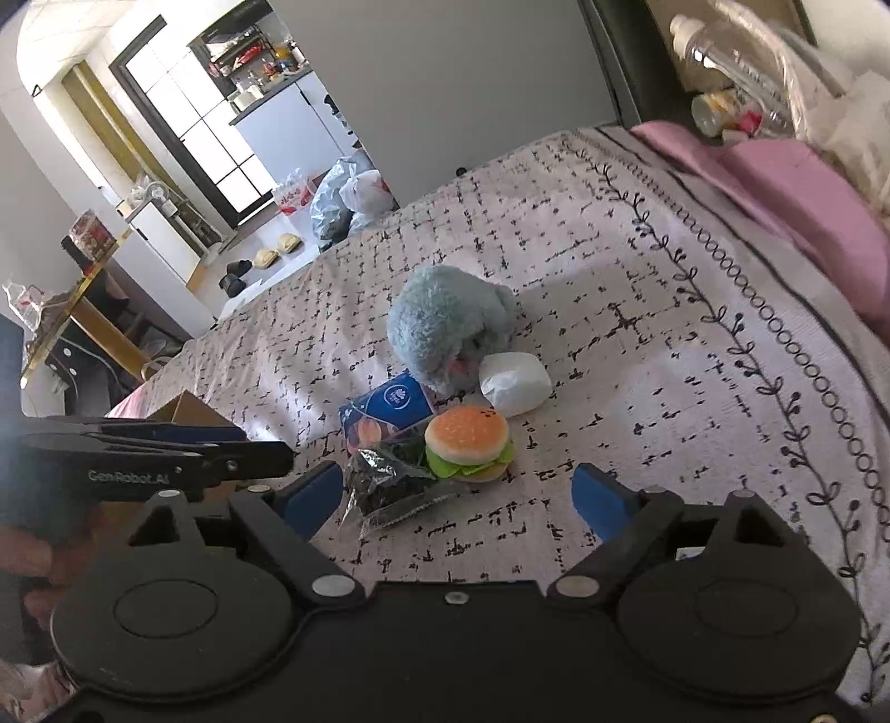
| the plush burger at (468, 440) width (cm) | 5.2 |
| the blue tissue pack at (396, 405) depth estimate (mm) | 305 |
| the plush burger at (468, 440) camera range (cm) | 24.1 |
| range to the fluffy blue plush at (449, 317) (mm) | 271 |
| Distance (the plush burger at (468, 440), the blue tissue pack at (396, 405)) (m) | 0.083 |
